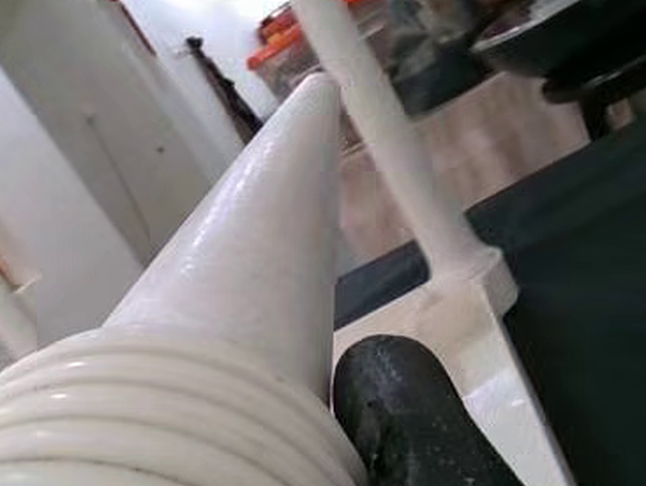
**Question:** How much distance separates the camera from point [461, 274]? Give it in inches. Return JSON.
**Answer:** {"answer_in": 20.8}

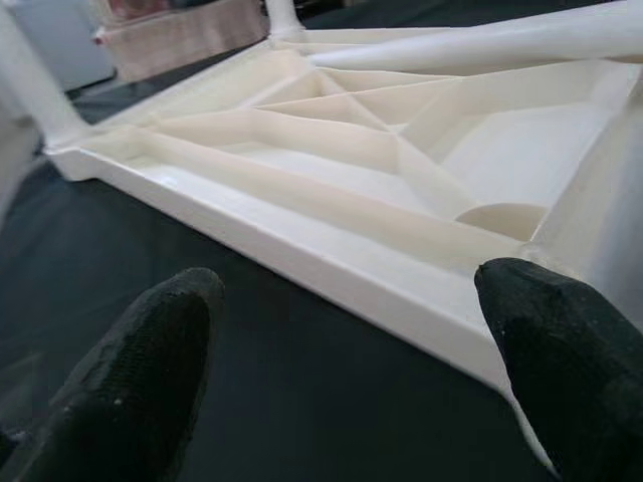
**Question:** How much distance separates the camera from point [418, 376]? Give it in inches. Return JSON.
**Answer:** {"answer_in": 6.7}

